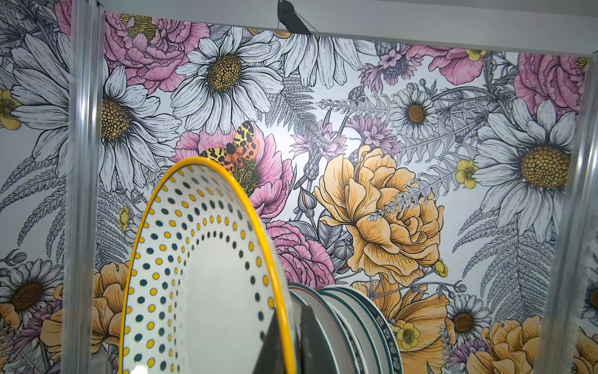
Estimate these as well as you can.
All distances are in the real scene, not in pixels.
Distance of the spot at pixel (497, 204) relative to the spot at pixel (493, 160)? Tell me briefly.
Roughly 10.3 centimetres.
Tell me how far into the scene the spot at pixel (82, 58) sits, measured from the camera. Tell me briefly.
Depth: 50.2 centimetres.
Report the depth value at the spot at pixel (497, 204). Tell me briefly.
Close to 52.6 centimetres.
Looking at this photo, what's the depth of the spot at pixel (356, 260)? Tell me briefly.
54.5 centimetres, roughly.
